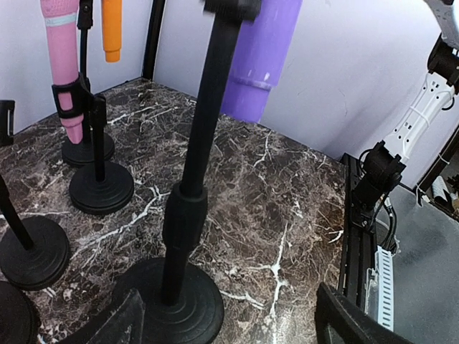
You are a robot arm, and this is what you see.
**Question:** From the camera's perspective, is 'to the left of the pink microphone seen at (59,12)' a wrong description of where the purple microphone seen at (263,41) is?
**Answer:** yes

**Question:** If a rail moved the gripper sideways until it reached the pink microphone seen at (59,12), would it carry the gripper right or left in the camera image?
**Answer:** left

